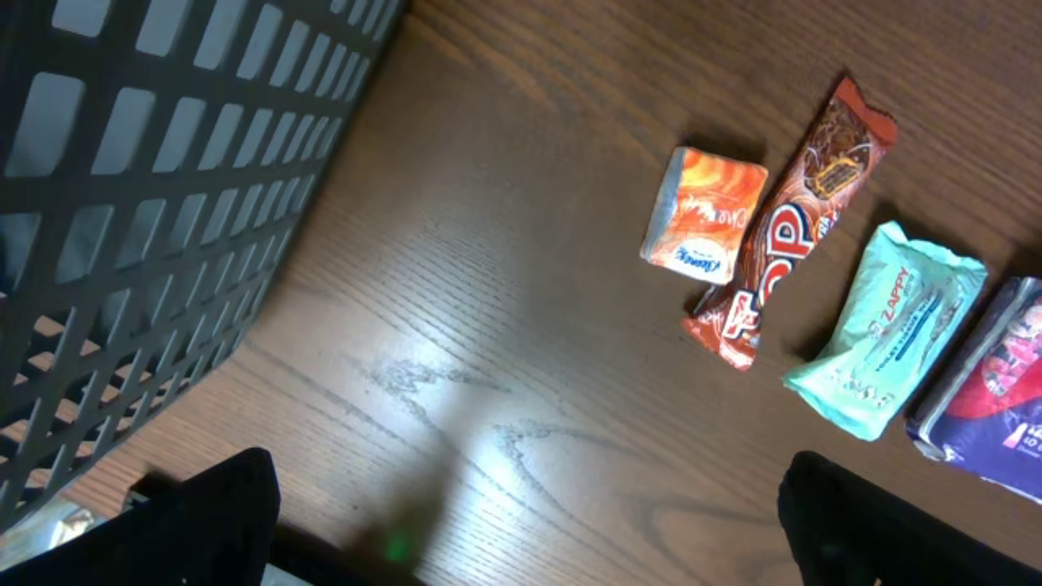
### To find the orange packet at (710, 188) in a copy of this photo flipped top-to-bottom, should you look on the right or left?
Right

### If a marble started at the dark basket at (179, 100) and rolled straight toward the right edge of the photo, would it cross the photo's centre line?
Yes

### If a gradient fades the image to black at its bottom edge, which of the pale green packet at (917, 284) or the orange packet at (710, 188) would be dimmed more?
The pale green packet

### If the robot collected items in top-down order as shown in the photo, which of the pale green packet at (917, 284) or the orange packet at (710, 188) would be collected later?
The pale green packet

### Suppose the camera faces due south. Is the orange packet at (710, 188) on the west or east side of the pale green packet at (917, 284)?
East

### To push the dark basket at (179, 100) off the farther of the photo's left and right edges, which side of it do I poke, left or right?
Left

